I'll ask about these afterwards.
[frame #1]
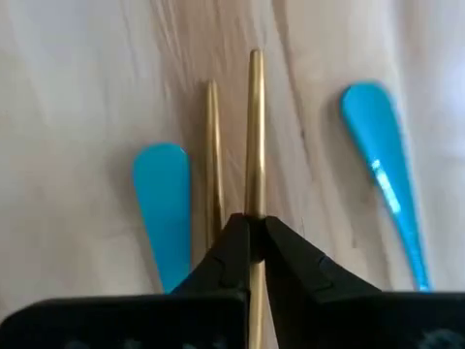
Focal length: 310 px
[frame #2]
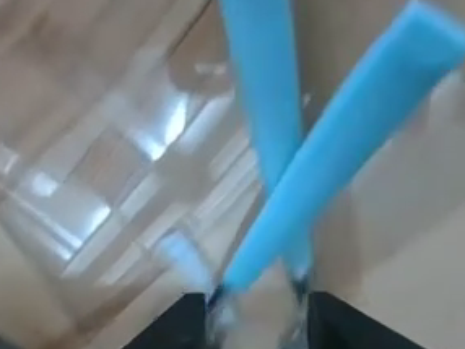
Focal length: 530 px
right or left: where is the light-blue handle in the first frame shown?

left

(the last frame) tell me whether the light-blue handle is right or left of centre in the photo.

right

